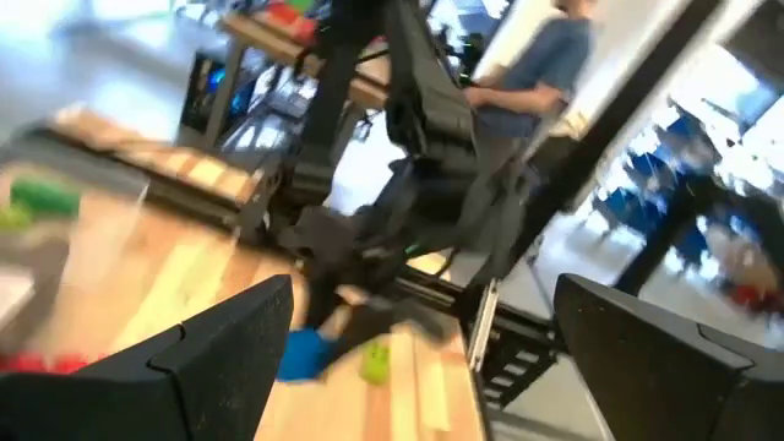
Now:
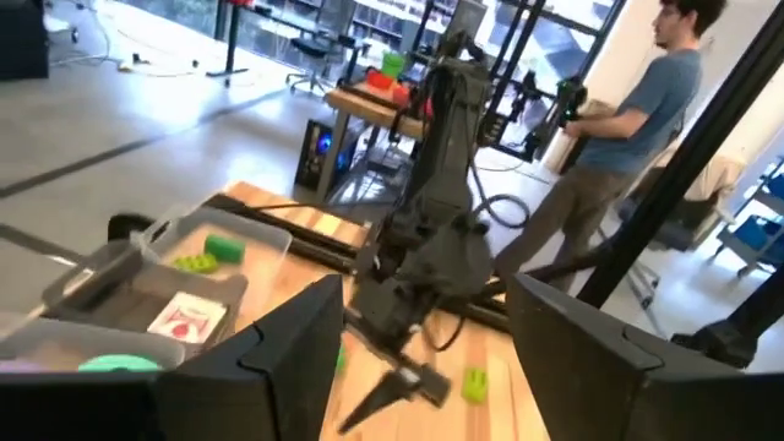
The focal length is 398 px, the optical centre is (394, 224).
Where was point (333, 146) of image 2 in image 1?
[226, 85]
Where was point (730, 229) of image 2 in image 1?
[601, 197]
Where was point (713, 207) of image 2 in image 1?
[591, 175]
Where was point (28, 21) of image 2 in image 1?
out of view
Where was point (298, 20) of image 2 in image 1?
out of view
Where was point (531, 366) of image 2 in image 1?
on the gripper
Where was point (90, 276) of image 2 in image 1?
out of view
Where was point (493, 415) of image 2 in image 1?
[394, 394]
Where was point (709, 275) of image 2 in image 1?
[582, 236]
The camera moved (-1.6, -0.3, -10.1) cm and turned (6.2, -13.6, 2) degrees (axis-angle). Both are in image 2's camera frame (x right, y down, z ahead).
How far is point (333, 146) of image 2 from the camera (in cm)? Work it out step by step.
Same point in image 1: (226, 85)
Lens distortion: small
Without the rotation = (226, 85) rotated by (-6.2, 13.6, -2) degrees = (329, 143)
Disparity in x = 329 − 333 = -4 px, too small to triangulate
Depth ≈ 203.6 cm
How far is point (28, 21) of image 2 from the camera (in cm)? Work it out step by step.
Same point in image 1: out of view, so can't triangulate
Depth ≈ 280.4 cm
